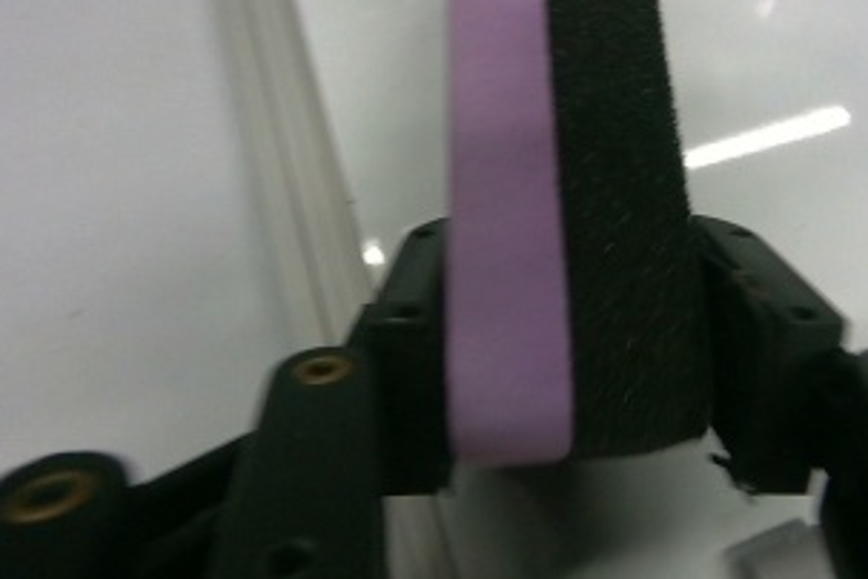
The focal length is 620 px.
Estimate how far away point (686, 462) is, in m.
0.097
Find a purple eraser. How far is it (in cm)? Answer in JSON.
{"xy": [508, 308], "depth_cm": 7.7}
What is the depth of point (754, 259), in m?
0.087
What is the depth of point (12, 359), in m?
0.130
